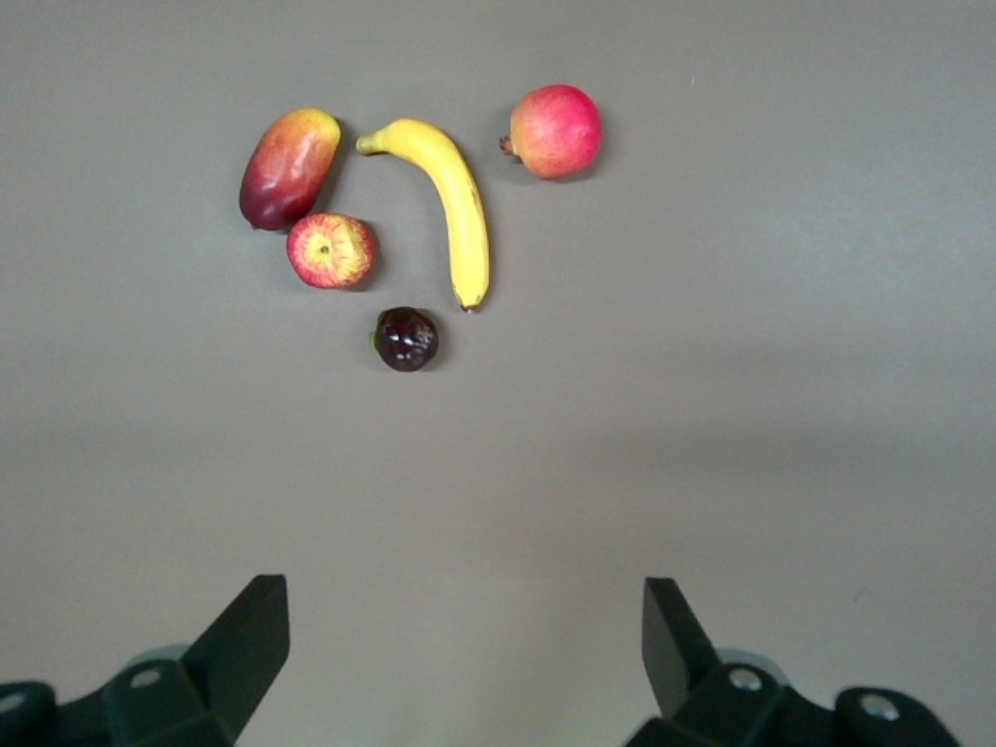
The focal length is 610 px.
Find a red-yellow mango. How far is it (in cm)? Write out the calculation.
Position in the image: (291, 156)
Endpoints: (262, 228), (312, 107)
Span in the image = √((312 − 262)² + (228 − 107)²) = 131 px
True span ≈ 11.7 cm
Distance = focal length × true span / span in the image = 610 × 11.7 / 131 = 54.5 cm
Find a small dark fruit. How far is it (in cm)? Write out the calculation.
Position in the image: (406, 338)
Endpoints: (381, 313), (428, 361)
Span in the image = √((428 − 381)² + (361 − 313)²) = 67 px
True span ≈ 6.1 cm
Distance = focal length × true span / span in the image = 610 × 6.1 / 67 = 55.5 cm
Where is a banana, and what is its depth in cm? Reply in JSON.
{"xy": [416, 140], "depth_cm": 53.5}
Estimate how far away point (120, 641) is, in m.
0.678
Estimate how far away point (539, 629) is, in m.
0.640
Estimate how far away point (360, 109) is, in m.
0.569
